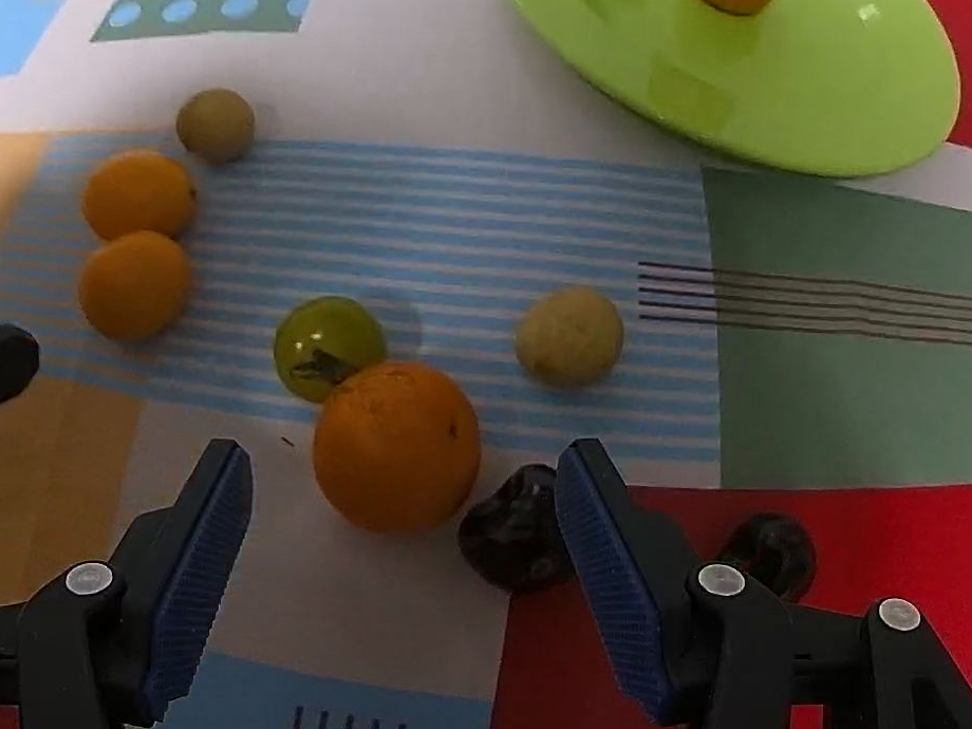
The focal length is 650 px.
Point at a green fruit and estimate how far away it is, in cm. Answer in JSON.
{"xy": [332, 334], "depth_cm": 16.0}
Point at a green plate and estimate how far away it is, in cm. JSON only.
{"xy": [843, 76], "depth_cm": 21.2}
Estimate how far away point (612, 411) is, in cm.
16.8
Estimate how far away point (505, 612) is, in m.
0.14
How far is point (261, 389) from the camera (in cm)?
17.9
